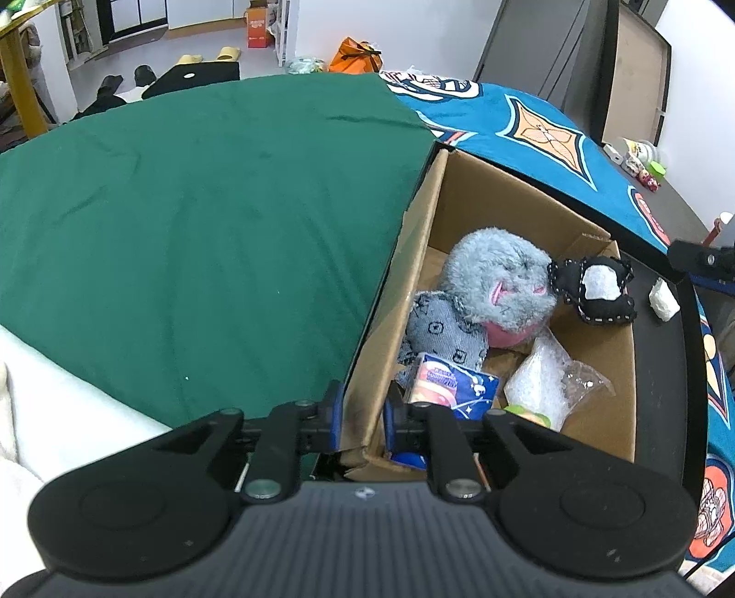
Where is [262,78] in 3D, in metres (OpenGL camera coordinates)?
(-0.157, 0.358, -0.435)

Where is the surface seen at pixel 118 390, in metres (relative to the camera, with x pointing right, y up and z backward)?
(-0.180, -0.062, -0.199)

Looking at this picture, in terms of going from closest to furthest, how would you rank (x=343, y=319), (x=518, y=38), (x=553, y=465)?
(x=553, y=465) < (x=343, y=319) < (x=518, y=38)

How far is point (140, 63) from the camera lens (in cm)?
136.3

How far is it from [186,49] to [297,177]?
209.6 cm

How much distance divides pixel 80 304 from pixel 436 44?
164.7 cm

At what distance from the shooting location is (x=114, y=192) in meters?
0.294

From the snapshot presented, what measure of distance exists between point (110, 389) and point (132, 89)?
1.804 m

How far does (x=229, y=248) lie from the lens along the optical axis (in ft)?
0.906

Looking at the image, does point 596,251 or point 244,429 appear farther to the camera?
point 596,251

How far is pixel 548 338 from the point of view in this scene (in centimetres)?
21.4

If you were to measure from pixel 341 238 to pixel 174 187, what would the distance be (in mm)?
192

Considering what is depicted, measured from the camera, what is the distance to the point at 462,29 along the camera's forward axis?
44.93 inches

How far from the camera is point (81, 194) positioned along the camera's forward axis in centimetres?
28.6

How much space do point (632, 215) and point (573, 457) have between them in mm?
542

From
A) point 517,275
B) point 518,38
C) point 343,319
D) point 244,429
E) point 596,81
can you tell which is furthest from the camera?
point 518,38

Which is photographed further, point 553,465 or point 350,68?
point 350,68

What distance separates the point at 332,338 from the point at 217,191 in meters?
0.196

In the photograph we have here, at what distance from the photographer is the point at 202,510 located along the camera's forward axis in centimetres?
4.9

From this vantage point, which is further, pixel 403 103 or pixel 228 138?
pixel 403 103

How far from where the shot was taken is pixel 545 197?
8.18 inches

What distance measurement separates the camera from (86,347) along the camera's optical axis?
0.209 metres

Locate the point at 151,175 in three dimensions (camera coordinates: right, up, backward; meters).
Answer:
(-0.237, 0.146, -0.311)
